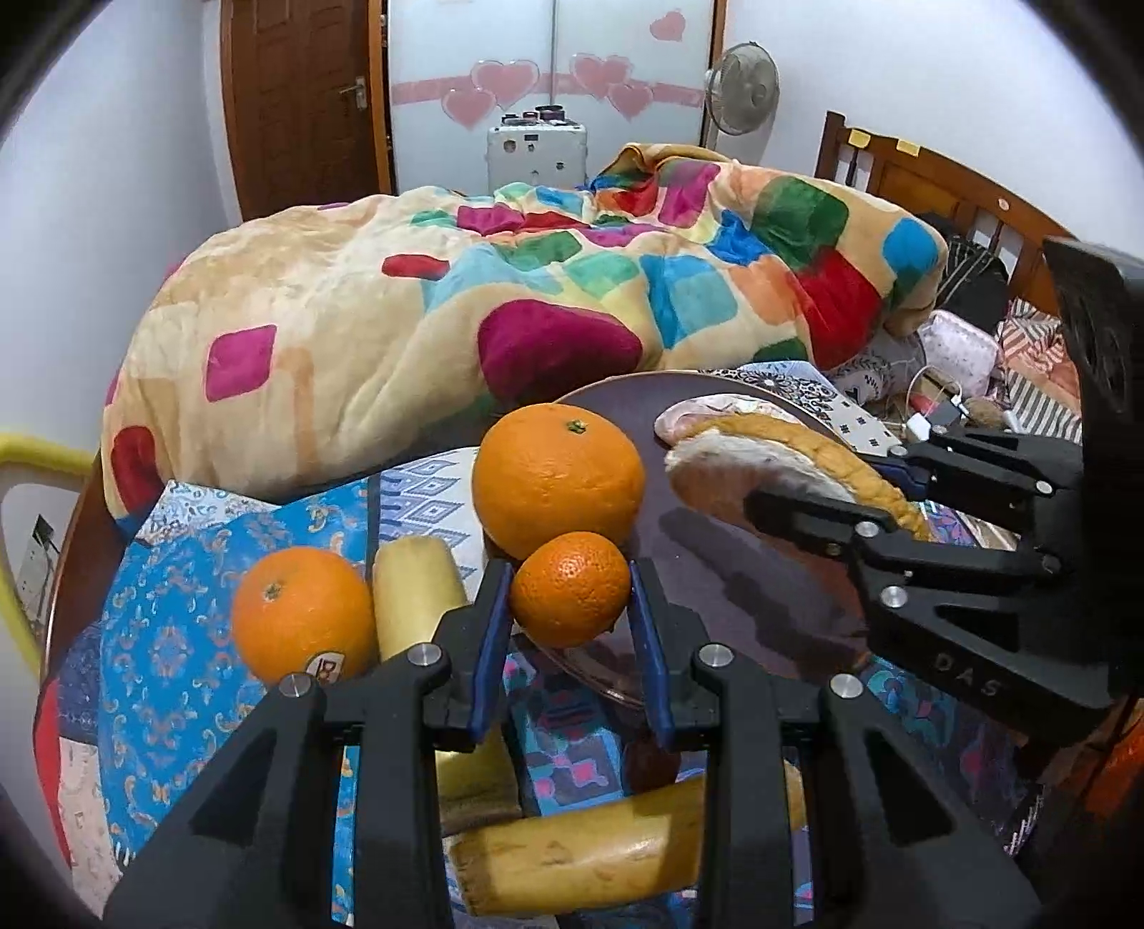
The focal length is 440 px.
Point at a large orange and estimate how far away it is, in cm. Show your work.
Position in the image: (554, 469)
Opposite edges: (473, 491), (642, 464)
Apparent size = sqrt((642 - 473)**2 + (491 - 464)**2) = 171 px
Physical size ~ 6.3 cm
Distance from the camera = focal length * physical size / apparent size = 440 * 6.3 / 171 = 16.2 cm
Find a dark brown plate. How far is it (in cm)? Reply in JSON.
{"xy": [764, 601], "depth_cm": 16.8}
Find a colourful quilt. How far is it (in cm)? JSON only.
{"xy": [315, 343], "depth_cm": 36.7}
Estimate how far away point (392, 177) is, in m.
1.47
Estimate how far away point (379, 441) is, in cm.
35.5
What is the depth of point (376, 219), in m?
0.64
